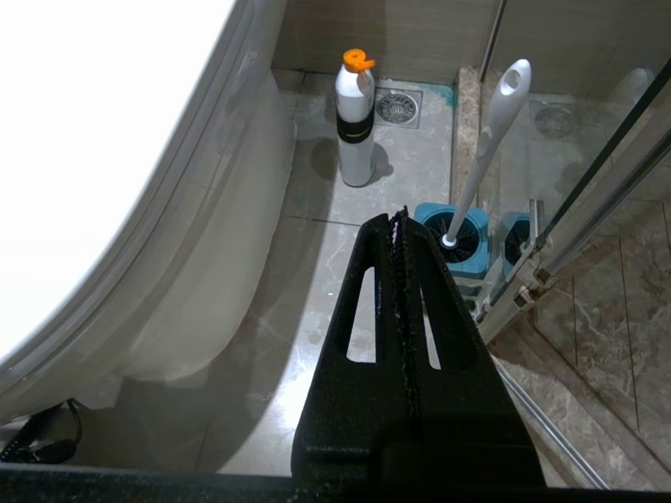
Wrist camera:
- What's the camera's distance to the point at (316, 322)?
[a] 0.716 m [b] 1.422 m
- [a] 0.716 m
- How far away does the floor drain at (395, 107) sit from the point where this was shot?
[a] 1.503 m [b] 2.540 m [c] 0.889 m
- [c] 0.889 m
- Using depth, how far is the point at (658, 343) from the floor drain at (395, 107)?
[a] 0.937 m [b] 0.609 m
- [b] 0.609 m
